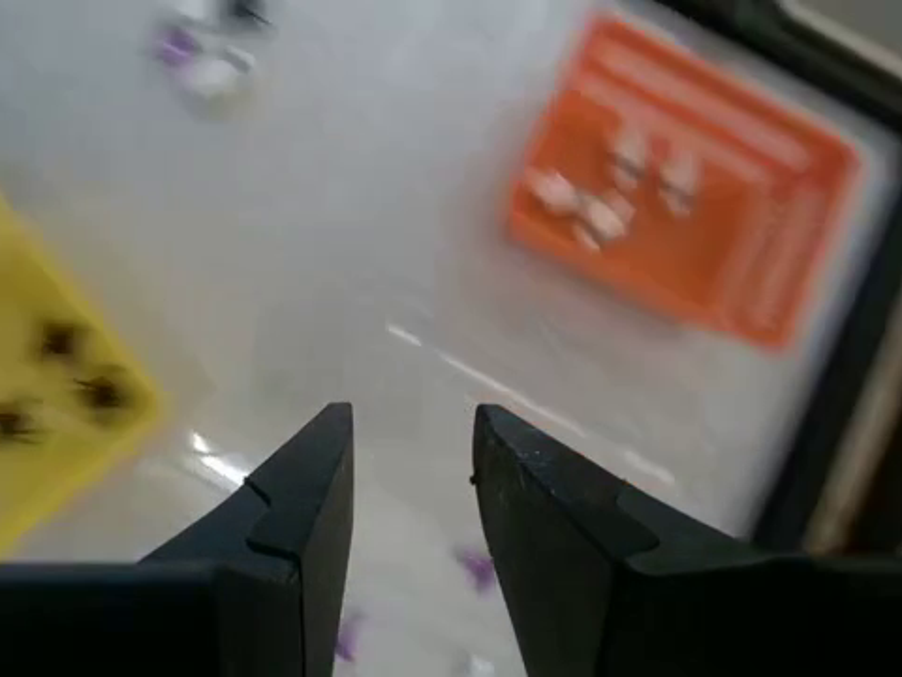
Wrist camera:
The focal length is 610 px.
Quick one, camera's view: which side of the black spider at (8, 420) is farther from the gripper, right or left? Left
Suppose a hand presses on the camera-view right side of the black spider and shoves it sideways; will the black spider go away from the gripper or toward the gripper? Away from the gripper
